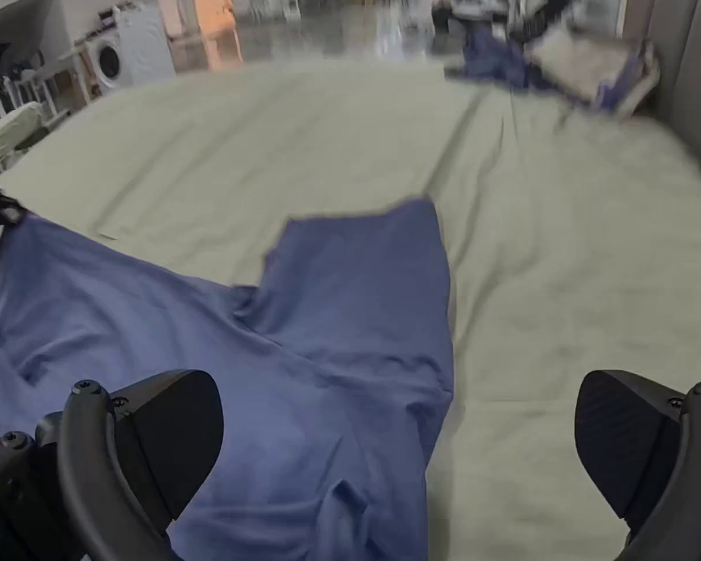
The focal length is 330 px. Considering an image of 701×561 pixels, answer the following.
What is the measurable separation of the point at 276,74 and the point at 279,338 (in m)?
0.74

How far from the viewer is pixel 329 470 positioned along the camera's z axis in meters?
0.20

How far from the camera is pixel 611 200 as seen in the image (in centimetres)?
30.7

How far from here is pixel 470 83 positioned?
57.0 cm

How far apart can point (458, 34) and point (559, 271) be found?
147.85 inches

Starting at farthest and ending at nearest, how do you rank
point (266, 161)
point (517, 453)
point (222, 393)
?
point (266, 161) > point (222, 393) > point (517, 453)

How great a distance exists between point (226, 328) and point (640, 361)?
347 millimetres

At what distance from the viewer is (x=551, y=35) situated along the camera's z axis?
1.748 feet

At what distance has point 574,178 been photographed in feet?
1.12

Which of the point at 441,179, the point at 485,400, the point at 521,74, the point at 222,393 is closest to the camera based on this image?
the point at 485,400

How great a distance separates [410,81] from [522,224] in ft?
1.53

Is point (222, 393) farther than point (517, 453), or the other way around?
point (222, 393)

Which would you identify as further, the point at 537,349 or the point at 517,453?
the point at 537,349

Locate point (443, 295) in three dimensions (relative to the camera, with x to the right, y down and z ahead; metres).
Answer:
(0.075, 0.014, 0.264)

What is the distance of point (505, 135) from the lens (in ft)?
1.37

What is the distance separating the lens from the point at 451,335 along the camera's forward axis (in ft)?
0.81

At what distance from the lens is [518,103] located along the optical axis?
0.49m

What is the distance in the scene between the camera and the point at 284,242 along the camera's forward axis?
32.8 centimetres

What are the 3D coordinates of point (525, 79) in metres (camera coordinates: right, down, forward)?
(0.370, -0.422, 0.544)

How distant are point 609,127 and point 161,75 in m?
3.46

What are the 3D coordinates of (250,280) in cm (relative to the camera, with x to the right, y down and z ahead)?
(-9.6, 0.2, 31.0)

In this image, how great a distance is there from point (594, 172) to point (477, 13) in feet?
12.32
